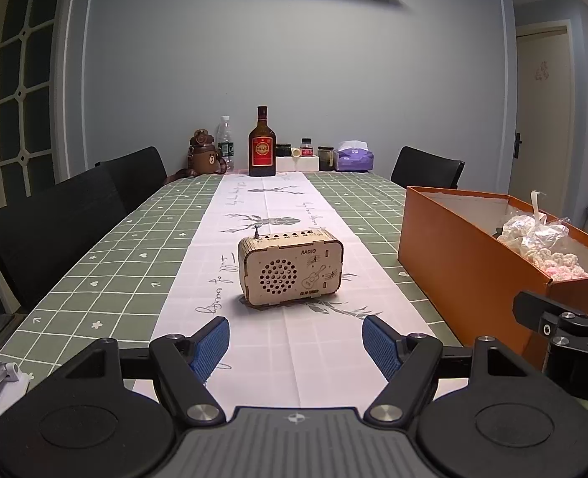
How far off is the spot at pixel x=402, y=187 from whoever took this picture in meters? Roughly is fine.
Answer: roughly 0.98 meters
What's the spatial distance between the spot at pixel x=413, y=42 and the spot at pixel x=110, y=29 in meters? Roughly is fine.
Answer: roughly 1.34 meters
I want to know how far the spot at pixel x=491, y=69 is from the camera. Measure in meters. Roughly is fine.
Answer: roughly 1.20 meters
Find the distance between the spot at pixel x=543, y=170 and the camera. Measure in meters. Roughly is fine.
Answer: roughly 2.01 meters
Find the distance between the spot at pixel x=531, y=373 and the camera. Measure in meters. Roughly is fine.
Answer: roughly 0.06 meters
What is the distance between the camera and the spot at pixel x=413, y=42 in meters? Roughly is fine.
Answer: roughly 1.13 meters
